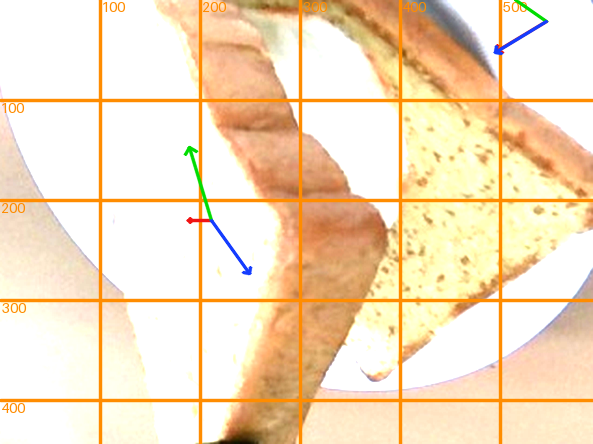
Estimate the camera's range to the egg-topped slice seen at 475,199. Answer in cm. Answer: Roughly 21.0 cm
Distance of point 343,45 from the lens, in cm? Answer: Roughly 20.5 cm
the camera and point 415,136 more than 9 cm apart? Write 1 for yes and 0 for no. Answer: 1
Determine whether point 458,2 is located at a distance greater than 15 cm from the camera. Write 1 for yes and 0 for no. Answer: 1
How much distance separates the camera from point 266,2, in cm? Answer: Roughly 21.4 cm
